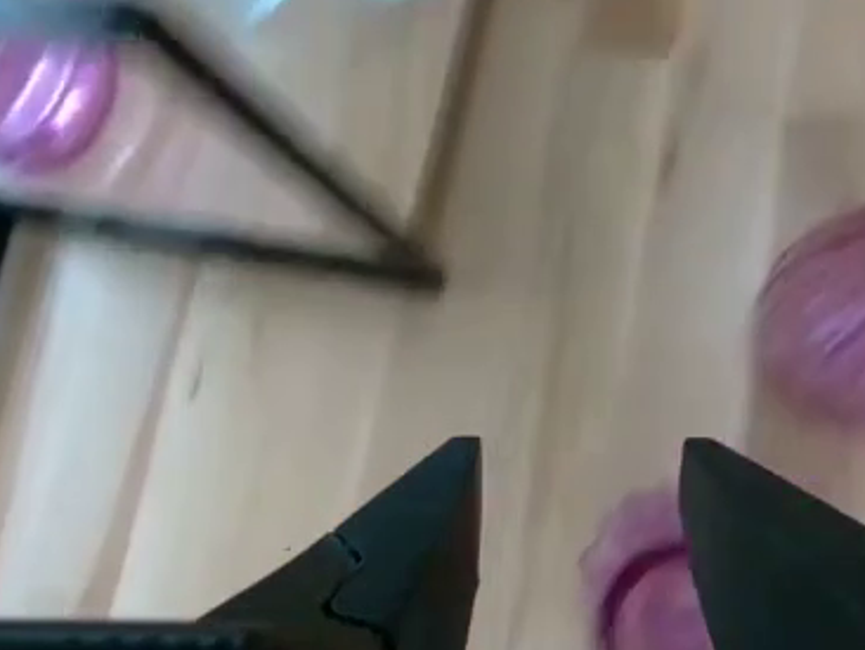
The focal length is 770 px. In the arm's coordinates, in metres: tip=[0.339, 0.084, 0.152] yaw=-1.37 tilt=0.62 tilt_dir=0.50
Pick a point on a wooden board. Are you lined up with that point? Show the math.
Wooden board: pixel (662, 147)
Where the gripper would land if lowered straight down: (652, 505)
Offset right in the picture ≈ 0.009 m
Offset up in the picture ≈ 0.132 m
Picture right, in the arm's axes = (cos(yaw), sin(yaw)) = (cos(-1.37), sin(-1.37)) = (0.199, -0.980)
Picture up, in the arm's axes = (-sin(yaw), cos(yaw)) = (0.980, 0.199)
Move = offset right · picture right + offset up · picture up = 0.009 · (0.199, -0.980) + 0.132 · (0.980, 0.199) = (0.131, 0.017) m
Goal = tip + move = (0.339, 0.084) + (0.131, 0.017) = (0.470, 0.101) m
Length of the move = √(0.131² + 0.017²) = 0.132 m
Lined up (within 0.02 m)? 0.132 ≥ 0.02, so no
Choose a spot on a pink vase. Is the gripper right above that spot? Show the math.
Pink vase: pixel (10, 93)
Where the gripper would land if lowered straight down: (652, 505)
Offset right in the picture ≈ -0.197 m
Offset up in the picture ≈ 0.131 m
Picture right, in the arm's axes = (cos(yaw), sin(yaw)) = (cos(-1.37), sin(-1.37)) = (0.199, -0.980)
Picture up, in the arm's axes = (-sin(yaw), cos(yaw)) = (0.980, 0.199)
Move = offset right · picture right + offset up · picture up = -0.197 · (0.199, -0.980) + 0.131 · (0.980, 0.199) = (0.089, 0.219) m
Goal = tip + move = (0.339, 0.084) + (0.089, 0.219) = (0.428, 0.303) m
Length of the move = √(0.089² + 0.219²) = 0.236 m
Lined up (within 0.02 m)? 0.236 ≥ 0.02, so no
